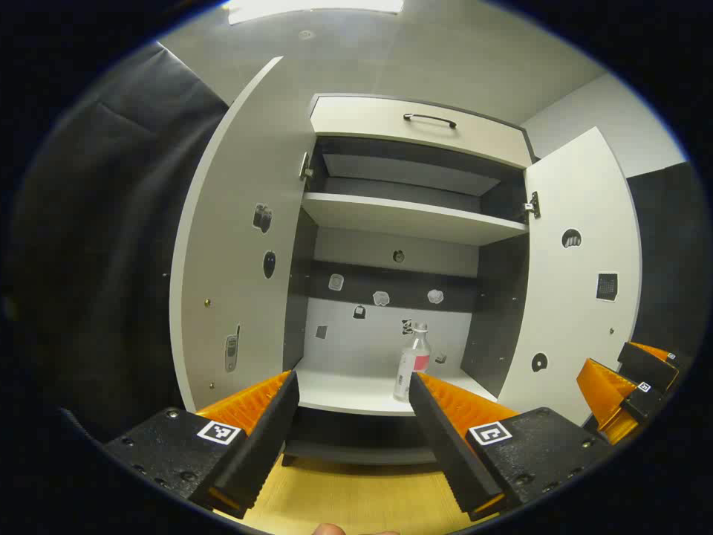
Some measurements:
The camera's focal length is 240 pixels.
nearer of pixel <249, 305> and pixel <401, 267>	pixel <249, 305>
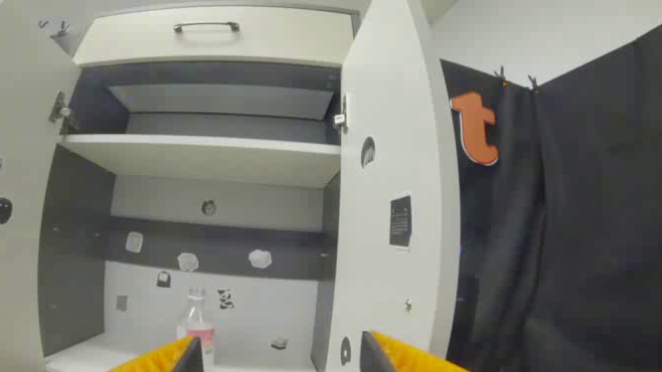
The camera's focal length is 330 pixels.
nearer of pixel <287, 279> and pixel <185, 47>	pixel <185, 47>
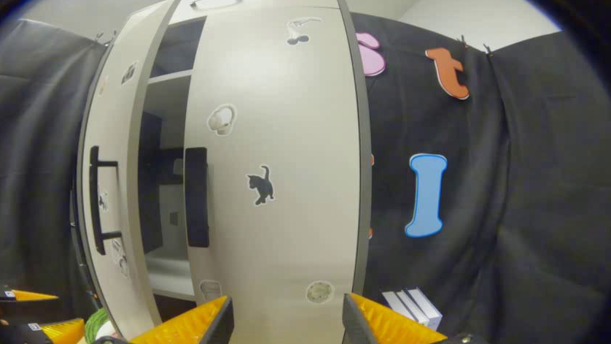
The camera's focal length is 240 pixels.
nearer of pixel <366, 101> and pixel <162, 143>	pixel <366, 101>
